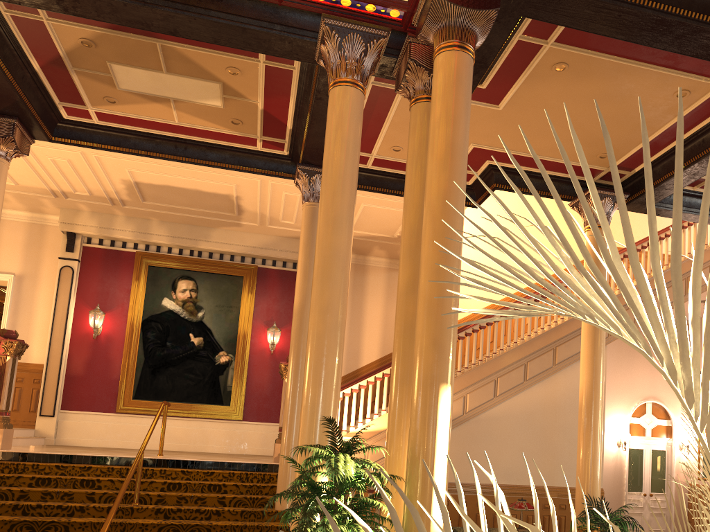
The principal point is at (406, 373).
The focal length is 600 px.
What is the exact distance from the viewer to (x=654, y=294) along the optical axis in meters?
11.8

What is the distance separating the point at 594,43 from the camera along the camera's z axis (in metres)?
6.28

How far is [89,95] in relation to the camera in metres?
7.83

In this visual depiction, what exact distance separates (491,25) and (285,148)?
4.43m

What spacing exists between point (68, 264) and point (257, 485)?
23.6ft

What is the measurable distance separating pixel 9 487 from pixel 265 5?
6690mm

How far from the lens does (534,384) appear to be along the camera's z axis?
1094 cm

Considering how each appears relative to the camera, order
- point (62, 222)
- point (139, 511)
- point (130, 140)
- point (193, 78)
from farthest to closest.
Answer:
point (62, 222)
point (130, 140)
point (139, 511)
point (193, 78)

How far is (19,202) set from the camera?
1209 cm

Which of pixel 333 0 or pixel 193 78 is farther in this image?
pixel 193 78

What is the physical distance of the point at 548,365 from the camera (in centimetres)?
1104

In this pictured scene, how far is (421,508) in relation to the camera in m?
4.73

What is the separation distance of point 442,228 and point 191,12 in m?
3.37

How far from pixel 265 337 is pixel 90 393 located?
12.2 ft

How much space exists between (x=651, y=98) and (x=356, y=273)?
323 inches

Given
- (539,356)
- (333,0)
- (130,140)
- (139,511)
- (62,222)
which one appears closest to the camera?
(333,0)

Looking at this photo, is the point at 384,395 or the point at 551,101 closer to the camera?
the point at 551,101

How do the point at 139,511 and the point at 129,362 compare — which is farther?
the point at 129,362

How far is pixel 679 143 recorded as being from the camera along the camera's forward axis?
0.50 metres

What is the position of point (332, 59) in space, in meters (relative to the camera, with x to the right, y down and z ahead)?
(-0.72, -3.02, 5.81)

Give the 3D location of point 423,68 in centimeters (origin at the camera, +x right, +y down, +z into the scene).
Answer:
(17, -297, 587)

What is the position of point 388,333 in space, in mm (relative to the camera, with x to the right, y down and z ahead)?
(-342, -944, 14301)

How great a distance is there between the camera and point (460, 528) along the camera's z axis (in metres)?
8.16
